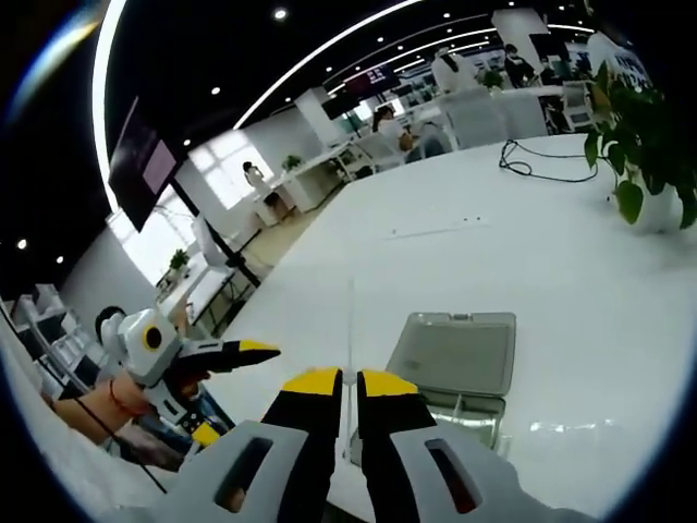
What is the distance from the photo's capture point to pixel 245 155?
4699 mm

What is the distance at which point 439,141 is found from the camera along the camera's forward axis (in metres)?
1.973

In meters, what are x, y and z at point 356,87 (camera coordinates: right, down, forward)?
(0.088, -2.027, 2.037)

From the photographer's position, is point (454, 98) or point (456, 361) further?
point (454, 98)

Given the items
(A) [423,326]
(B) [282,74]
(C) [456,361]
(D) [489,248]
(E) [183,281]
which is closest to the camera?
(C) [456,361]

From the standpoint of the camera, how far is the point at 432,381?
24.5 centimetres

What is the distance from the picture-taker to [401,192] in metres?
0.791

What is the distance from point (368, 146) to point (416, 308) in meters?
2.060

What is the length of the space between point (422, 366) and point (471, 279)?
18.4 cm

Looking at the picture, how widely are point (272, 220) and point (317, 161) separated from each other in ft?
5.522

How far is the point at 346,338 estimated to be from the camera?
415mm

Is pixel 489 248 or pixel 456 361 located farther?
pixel 489 248

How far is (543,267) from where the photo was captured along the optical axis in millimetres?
283

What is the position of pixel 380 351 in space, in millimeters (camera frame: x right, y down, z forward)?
(51, 138, 354)

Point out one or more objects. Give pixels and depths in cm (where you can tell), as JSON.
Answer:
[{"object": "divider", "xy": [351, 311]}, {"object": "box", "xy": [457, 353], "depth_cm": 25.9}]

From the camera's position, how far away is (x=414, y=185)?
2.571ft

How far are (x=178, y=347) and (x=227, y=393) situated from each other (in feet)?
1.118

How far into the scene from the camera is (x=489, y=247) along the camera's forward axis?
0.388m
